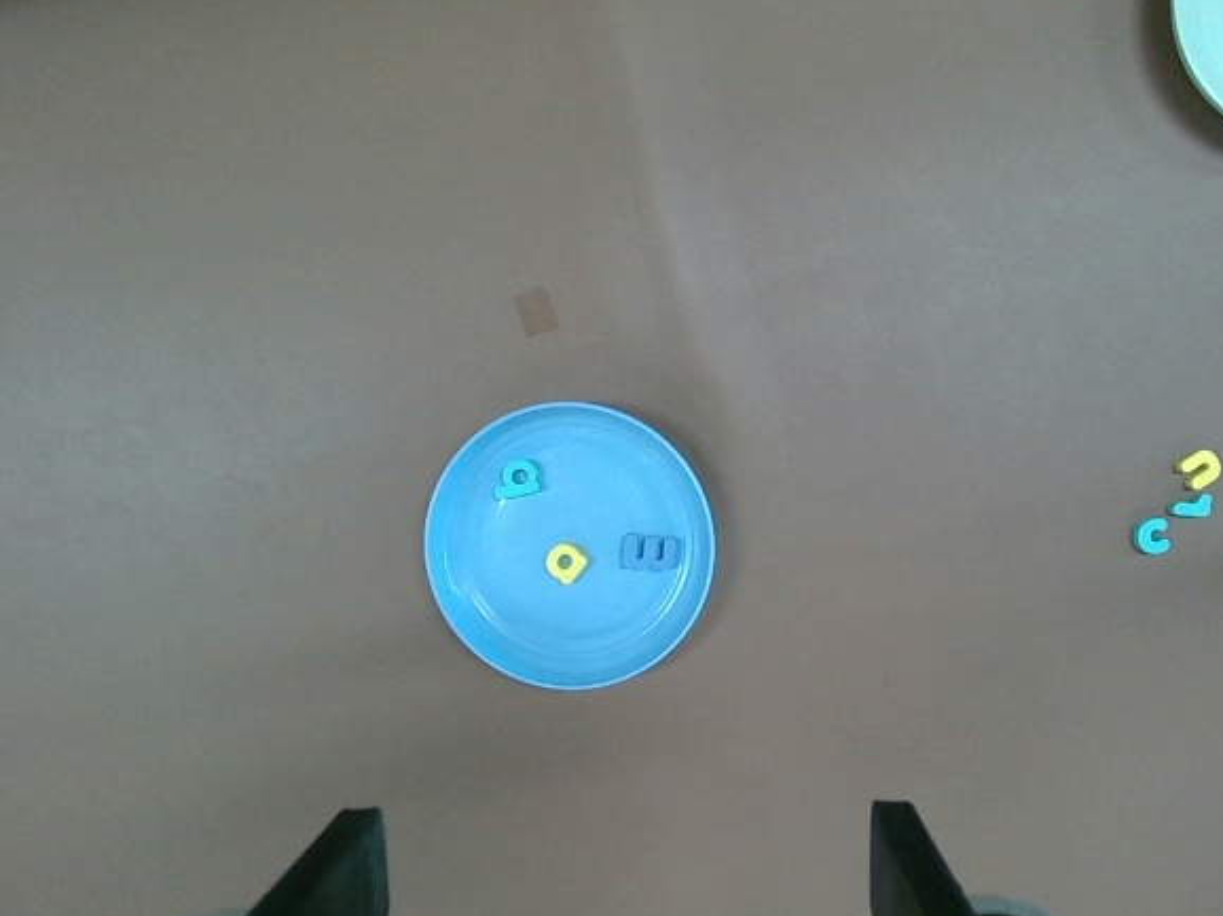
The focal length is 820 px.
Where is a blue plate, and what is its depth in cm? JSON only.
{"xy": [477, 599], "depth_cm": 57.6}
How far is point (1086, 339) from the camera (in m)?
0.562
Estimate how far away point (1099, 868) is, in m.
0.601
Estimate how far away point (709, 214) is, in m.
0.557
